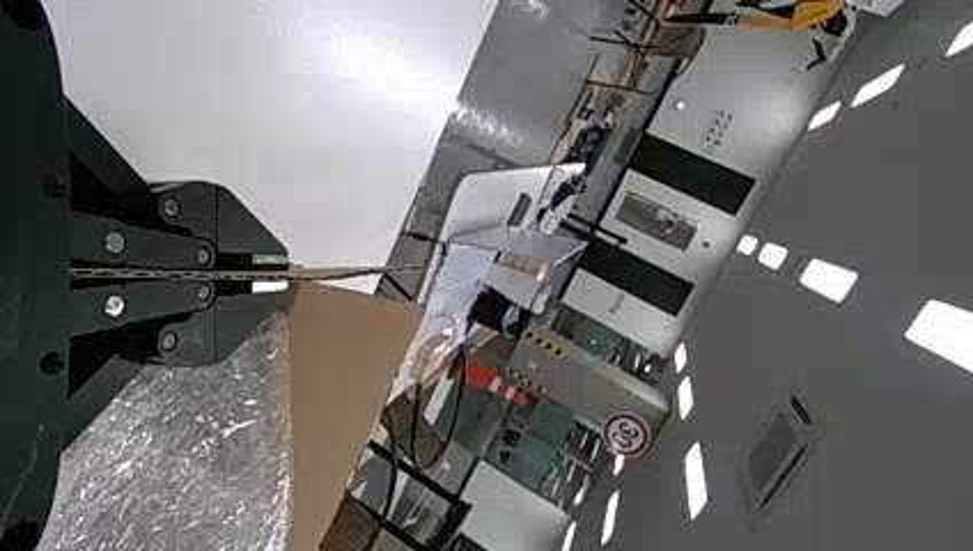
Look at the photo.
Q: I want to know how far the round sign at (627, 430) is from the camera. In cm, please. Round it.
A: 479
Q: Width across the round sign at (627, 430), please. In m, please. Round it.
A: 0.45
